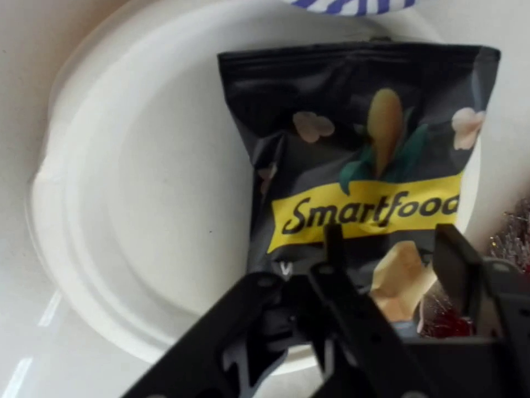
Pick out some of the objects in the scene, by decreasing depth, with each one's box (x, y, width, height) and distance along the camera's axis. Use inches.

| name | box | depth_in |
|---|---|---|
| white paper plate | [29, 0, 409, 362] | 8.1 |
| black Smartfood popcorn bag | [219, 41, 281, 250] | 6.6 |

